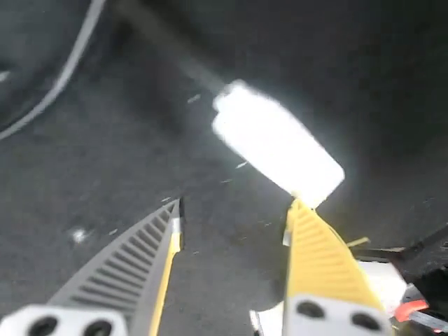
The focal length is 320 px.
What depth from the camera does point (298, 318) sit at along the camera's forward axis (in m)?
0.07

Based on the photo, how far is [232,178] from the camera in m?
0.15

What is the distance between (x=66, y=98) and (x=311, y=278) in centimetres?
10.4

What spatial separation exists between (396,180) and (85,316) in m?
0.16

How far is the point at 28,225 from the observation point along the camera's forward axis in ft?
0.50

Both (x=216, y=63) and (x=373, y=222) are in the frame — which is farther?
(x=373, y=222)

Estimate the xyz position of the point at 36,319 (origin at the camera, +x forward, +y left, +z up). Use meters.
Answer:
(0.069, 0.039, -0.034)

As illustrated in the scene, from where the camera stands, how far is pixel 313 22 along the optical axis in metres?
0.12

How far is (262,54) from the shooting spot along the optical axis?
12.1cm

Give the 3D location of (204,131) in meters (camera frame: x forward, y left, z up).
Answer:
(0.136, 0.005, 0.014)

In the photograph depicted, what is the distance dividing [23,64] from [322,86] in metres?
0.11

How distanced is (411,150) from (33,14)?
0.17m

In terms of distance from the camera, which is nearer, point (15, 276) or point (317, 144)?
point (317, 144)

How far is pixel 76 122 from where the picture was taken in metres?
0.13

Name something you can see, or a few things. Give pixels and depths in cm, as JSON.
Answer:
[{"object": "block", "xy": [276, 144], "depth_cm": 14.1}]

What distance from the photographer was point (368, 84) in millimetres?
134

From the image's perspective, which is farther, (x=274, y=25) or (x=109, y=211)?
(x=109, y=211)

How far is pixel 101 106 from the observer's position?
123 millimetres
